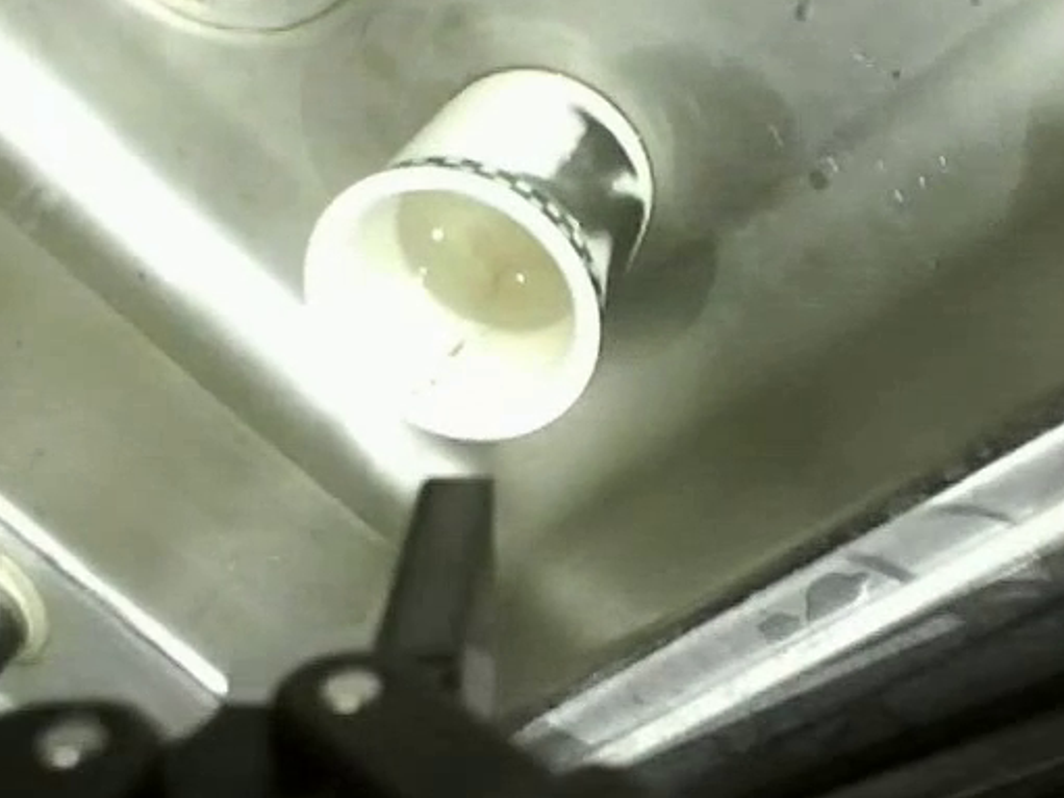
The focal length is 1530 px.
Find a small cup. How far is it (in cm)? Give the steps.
Location: (471, 244)
Edge pixels: (364, 378), (640, 143)
Size in the image = √((640 − 364)² + (378 − 143)²) = 362 px
Real size ≈ 10.6 cm
Distance from the camera = focal length × real size ÷ size in the image = 1530 × 10.6 ÷ 362 = 44.8 cm
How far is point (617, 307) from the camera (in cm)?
49.8
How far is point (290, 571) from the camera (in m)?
0.502
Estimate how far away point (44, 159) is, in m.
0.506
